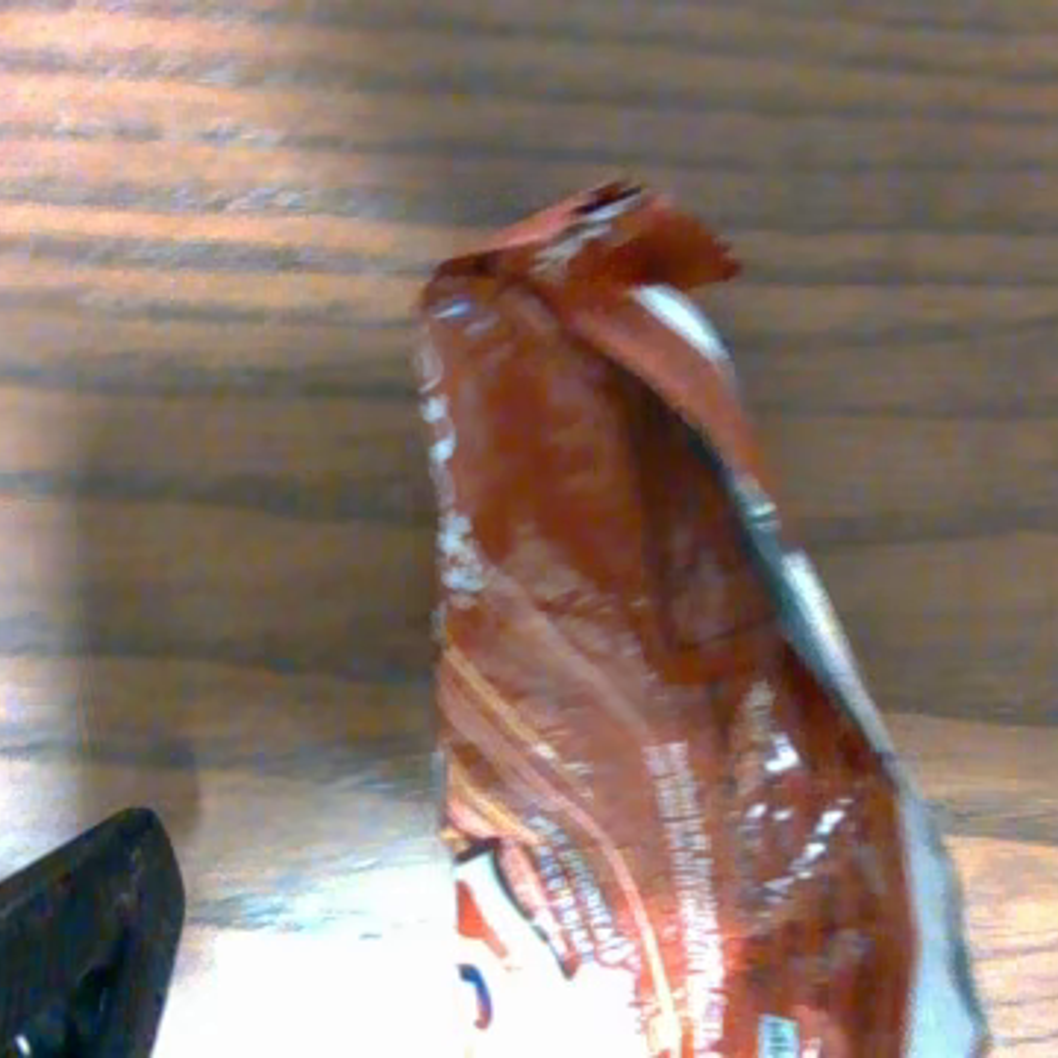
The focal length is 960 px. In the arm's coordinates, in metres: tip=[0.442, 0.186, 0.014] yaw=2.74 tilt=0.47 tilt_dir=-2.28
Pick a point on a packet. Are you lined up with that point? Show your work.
Packet: pixel (709, 912)
Where the gripper would land: (629, 874)
Error right in the picture ≈ 0.007 m
Error up in the picture ≈ -0.001 m
Picture right, in the arm's axes = (cos(yaw), sin(yaw)) = (cos(2.74), sin(2.74)) = (-0.920, 0.391)
Picture up, in the arm's axes = (-sin(yaw), cos(yaw)) = (-0.391, -0.920)
Move = error right * picture right + error up * picture up = 0.007 * (-0.920, 0.391) + (-0.001) * (-0.391, -0.920) = (-0.006, 0.004) m
Goal = tip + move = (0.442, 0.186) + (-0.006, 0.004) = (0.436, 0.190) m
Distance to move = sqrt((-0.006)^2 + 0.004^2) = 0.007 m
Lined up (within 0.02 m)? 0.007 < 0.02, so yes
